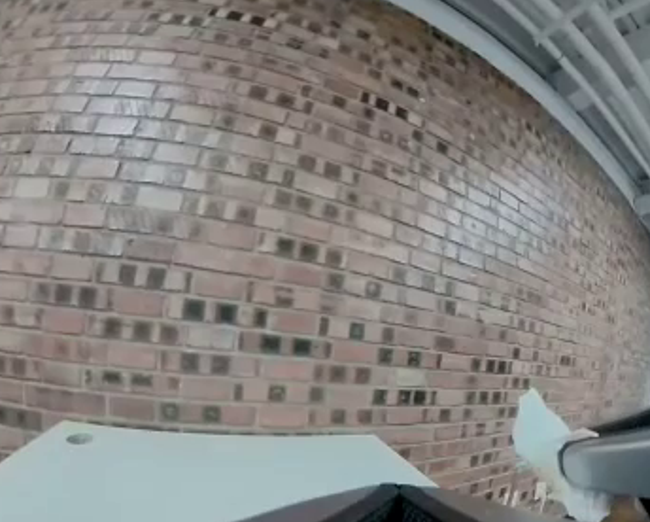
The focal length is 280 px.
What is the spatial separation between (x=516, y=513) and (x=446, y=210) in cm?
95.8

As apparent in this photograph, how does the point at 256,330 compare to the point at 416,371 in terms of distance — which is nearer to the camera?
the point at 256,330

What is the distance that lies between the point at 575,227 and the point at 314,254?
4.520ft

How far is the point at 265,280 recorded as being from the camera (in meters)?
0.714

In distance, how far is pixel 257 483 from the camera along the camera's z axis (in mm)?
395

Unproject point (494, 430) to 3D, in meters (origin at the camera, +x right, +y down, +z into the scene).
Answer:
(0.618, 0.609, 0.797)

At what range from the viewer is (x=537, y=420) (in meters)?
0.112

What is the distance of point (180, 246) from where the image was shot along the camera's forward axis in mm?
680

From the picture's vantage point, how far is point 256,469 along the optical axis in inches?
17.35

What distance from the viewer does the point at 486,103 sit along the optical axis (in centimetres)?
110.3

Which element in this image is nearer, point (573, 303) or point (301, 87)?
point (301, 87)

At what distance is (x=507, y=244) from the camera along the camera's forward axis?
0.971 metres

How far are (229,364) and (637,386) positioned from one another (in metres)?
2.816

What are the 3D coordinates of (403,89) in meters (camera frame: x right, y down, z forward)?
(0.244, -0.616, 0.967)

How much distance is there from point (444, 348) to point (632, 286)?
6.325 feet

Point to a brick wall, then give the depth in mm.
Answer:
(263, 186), 762 mm

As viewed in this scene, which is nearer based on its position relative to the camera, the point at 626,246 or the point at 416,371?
the point at 416,371

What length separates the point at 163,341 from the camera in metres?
0.624
